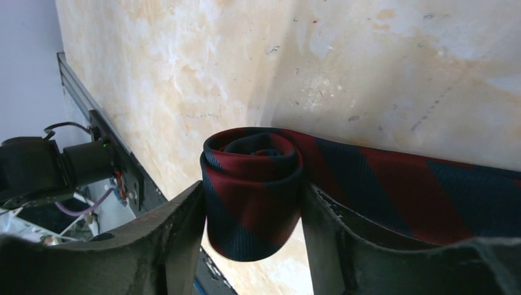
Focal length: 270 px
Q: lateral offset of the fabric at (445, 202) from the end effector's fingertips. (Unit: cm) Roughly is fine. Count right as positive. +8
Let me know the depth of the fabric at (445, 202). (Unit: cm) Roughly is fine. 11
